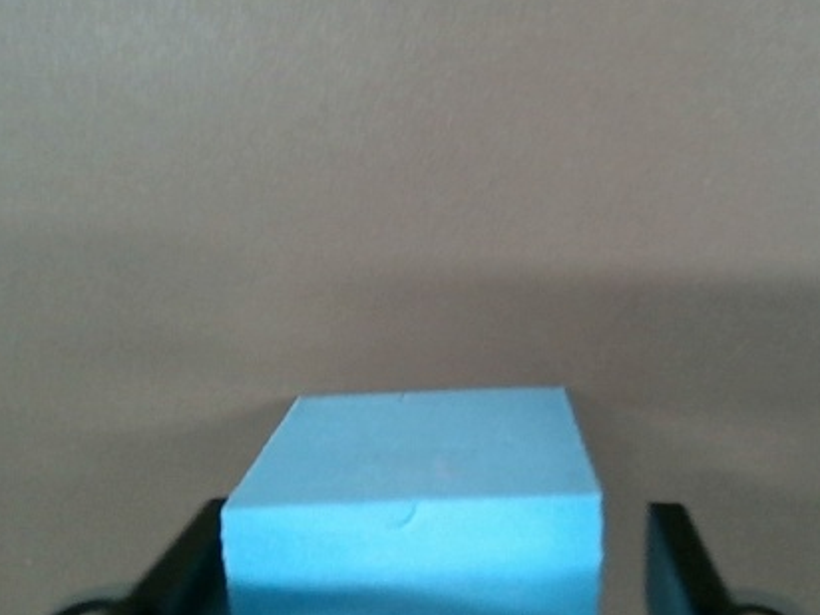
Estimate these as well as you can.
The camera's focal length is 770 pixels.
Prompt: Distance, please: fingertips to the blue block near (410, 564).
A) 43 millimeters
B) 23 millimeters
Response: A)

